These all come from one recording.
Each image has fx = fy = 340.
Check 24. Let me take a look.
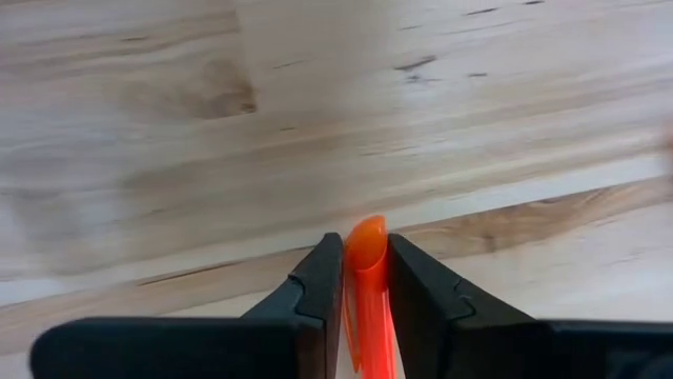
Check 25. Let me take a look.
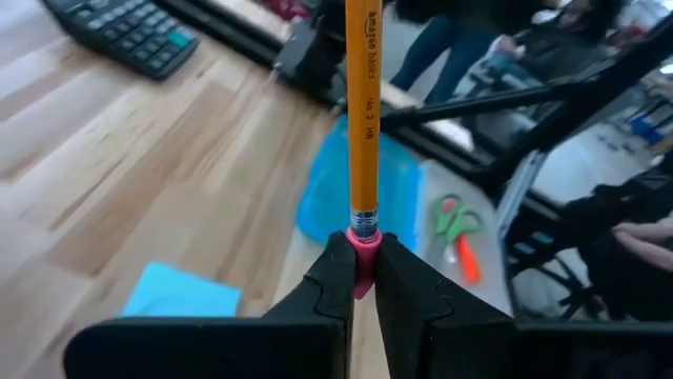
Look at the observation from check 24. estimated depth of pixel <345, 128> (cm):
11.5
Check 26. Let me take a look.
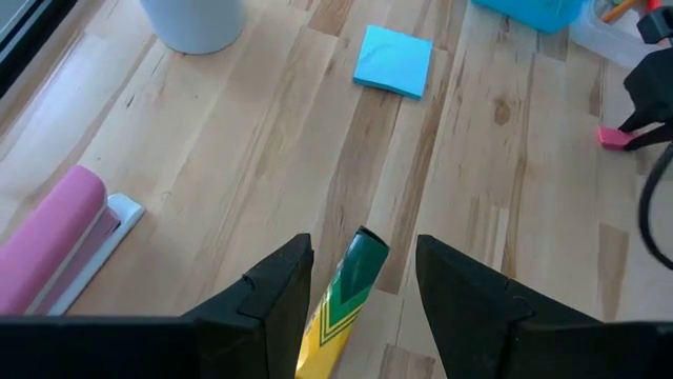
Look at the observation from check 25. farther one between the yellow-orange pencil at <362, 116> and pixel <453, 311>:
yellow-orange pencil at <362, 116>
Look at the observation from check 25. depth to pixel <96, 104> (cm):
34.4
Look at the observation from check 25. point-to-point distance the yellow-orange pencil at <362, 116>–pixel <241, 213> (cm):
29.0
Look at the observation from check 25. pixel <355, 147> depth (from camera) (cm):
8.6
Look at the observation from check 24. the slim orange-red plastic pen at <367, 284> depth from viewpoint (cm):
10.4
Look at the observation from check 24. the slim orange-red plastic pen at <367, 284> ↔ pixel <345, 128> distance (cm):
5.1
